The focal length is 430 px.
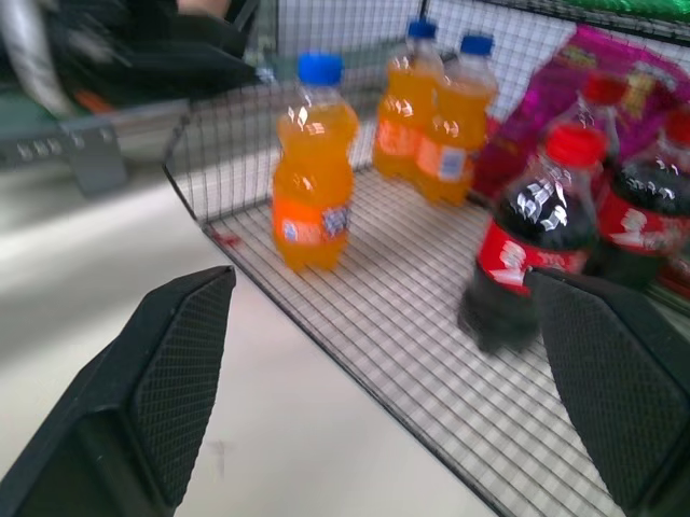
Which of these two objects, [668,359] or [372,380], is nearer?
[668,359]

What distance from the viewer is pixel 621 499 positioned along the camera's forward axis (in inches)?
2.68

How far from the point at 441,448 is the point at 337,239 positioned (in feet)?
0.534

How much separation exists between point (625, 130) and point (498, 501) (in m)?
0.331

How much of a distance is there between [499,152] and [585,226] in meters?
0.234

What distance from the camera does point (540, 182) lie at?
0.791ft

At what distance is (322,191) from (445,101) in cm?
17.2

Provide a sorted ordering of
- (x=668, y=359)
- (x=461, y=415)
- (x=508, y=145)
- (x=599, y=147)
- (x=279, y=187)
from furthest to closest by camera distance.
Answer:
(x=508, y=145) > (x=279, y=187) > (x=461, y=415) > (x=599, y=147) > (x=668, y=359)

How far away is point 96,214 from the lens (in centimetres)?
38.4

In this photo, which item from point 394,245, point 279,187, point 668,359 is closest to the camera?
point 668,359

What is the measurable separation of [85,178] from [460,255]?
0.351 m

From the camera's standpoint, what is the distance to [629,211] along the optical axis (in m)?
0.293

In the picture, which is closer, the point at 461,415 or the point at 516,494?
the point at 516,494

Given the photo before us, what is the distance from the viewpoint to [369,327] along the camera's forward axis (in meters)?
0.309

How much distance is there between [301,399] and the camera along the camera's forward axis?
258 millimetres

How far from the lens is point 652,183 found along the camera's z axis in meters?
0.282

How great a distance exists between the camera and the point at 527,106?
445 millimetres

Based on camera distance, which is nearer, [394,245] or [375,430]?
[375,430]

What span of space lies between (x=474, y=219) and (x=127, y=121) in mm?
345

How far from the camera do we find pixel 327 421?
9.76 inches

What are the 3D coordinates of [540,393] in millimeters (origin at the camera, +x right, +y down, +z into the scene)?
(133, 90, 280)

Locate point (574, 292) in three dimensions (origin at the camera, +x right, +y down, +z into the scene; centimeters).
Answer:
(4.5, 0.7, 8.1)

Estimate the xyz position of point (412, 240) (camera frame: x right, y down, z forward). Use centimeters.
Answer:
(6.7, -1.6, 39.6)
